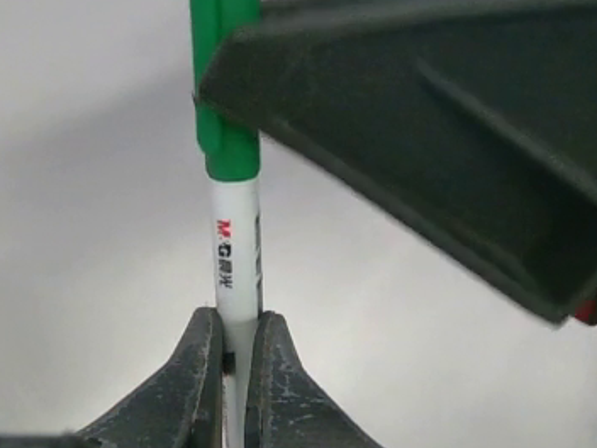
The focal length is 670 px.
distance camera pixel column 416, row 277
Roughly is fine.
about 48 cm
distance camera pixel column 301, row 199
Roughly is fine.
about 47 cm
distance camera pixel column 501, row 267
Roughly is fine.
about 13 cm
